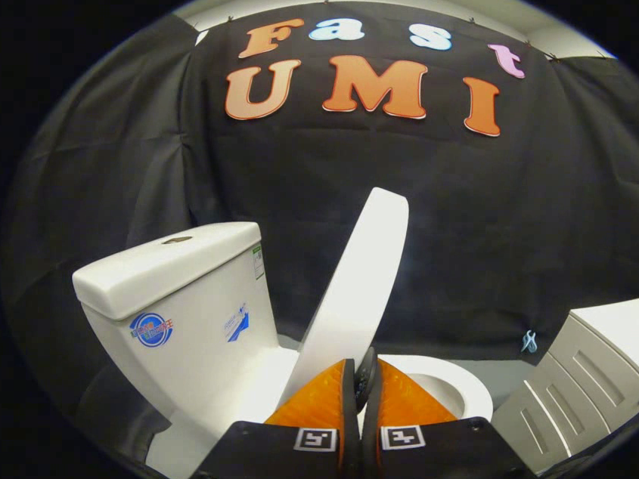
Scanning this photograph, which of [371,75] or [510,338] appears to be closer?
[371,75]

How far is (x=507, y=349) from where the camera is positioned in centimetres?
94.2

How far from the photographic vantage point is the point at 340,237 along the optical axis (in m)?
1.030

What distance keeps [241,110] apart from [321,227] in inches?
28.86

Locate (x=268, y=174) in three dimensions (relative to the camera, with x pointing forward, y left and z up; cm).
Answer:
(100.4, 22.5, 32.3)

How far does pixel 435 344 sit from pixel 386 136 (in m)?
1.189

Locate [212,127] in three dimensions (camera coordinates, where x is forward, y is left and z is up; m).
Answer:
(0.971, 0.543, 0.623)

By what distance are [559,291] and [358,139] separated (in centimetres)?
135.0

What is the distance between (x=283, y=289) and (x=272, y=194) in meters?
0.539

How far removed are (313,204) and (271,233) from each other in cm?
25.7

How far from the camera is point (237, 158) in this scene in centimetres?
100.4

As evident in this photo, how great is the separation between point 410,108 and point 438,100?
13.6 centimetres

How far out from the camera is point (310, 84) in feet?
2.696

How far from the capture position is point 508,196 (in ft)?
2.579

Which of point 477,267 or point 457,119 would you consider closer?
point 457,119

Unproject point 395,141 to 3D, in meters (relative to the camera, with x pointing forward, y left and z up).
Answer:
(0.844, -0.276, 0.444)

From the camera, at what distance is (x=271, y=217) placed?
108.0 centimetres

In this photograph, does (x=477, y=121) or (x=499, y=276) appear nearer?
(x=477, y=121)

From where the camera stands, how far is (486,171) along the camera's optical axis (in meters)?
0.786

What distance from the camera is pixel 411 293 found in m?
1.029

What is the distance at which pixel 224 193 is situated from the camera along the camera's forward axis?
108.2cm
